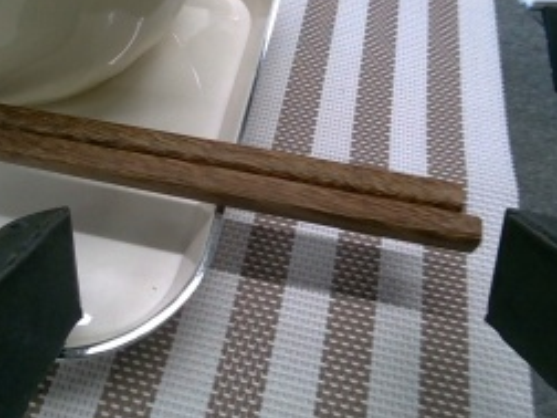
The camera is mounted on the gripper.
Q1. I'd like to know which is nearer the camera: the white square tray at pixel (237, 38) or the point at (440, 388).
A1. The point at (440, 388).

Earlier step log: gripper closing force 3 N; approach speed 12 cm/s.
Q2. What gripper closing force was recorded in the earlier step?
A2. The recorded gripper closing force was 3 N.

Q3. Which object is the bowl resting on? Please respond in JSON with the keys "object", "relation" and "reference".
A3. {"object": "bowl", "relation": "on", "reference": "tray"}

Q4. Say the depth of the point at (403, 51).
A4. Approximately 17 cm.

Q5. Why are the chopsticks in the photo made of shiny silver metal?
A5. The chopsticks are not silver metal; they are brown and appear to be wooden.

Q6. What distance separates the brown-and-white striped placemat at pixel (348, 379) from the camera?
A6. Approximately 11 cm.

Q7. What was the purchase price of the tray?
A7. The photo cannot show that.

